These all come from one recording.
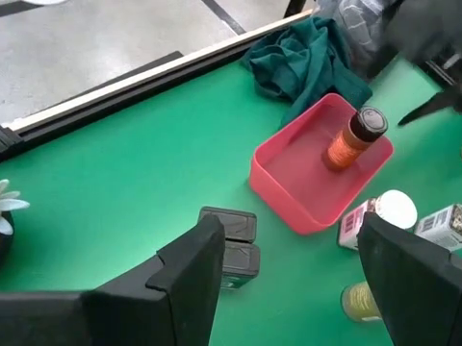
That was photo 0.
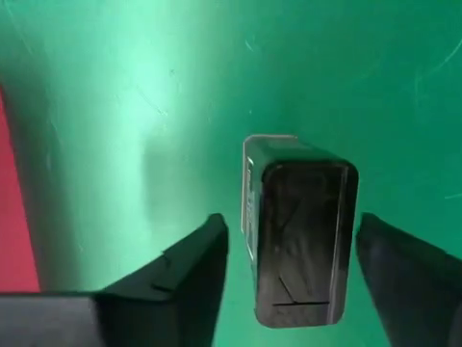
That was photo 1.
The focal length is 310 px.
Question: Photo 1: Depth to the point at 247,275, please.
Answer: 18.9 cm.

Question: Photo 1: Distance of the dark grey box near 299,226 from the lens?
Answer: 8.7 cm.

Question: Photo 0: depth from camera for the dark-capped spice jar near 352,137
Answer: 39.3 cm.

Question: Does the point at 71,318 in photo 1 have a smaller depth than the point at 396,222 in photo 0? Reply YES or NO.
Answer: YES.

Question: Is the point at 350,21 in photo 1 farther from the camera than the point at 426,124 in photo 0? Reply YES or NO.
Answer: NO.

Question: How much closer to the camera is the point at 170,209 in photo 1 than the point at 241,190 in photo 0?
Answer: 24.5 cm.

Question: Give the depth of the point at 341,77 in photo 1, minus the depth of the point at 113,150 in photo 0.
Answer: -25.2 cm.

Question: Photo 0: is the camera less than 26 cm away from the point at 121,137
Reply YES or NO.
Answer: NO.

